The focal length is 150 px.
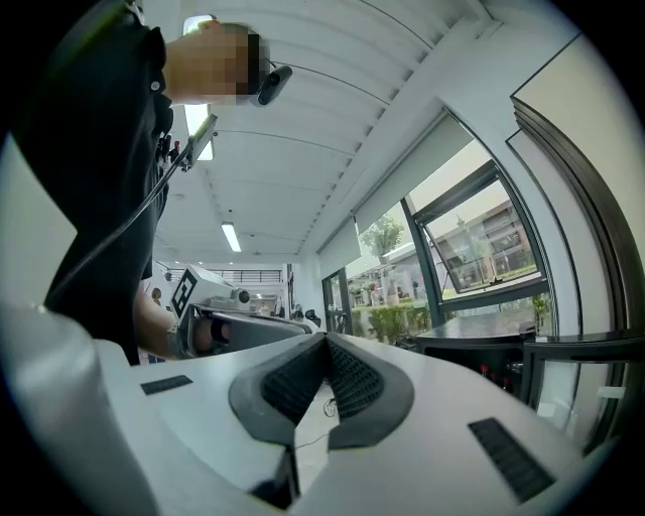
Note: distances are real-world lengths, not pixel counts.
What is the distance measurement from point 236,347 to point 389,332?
1982mm

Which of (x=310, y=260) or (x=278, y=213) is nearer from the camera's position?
(x=278, y=213)

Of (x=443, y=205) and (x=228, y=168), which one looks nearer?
(x=443, y=205)

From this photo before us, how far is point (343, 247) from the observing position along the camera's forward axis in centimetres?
254.8

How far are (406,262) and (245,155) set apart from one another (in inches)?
85.66

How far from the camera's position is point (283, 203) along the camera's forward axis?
2367 mm

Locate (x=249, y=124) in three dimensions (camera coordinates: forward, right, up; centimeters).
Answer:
(112.5, -75.1, 132.9)

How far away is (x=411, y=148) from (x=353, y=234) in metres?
1.37

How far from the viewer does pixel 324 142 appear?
146.9 centimetres

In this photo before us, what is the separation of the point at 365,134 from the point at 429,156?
2.477ft

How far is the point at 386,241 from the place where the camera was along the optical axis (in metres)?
1.75

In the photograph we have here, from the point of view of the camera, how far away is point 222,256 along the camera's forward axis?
139.42 inches

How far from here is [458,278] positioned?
1038 millimetres

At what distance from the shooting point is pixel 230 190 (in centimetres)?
189.0

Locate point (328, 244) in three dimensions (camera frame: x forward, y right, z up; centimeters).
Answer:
(314.8, 6.1, 28.7)

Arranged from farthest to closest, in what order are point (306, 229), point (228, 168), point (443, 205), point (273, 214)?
point (306, 229) > point (273, 214) > point (228, 168) > point (443, 205)

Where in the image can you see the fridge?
(494, 352)

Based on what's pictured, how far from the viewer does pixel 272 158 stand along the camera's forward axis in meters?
1.57
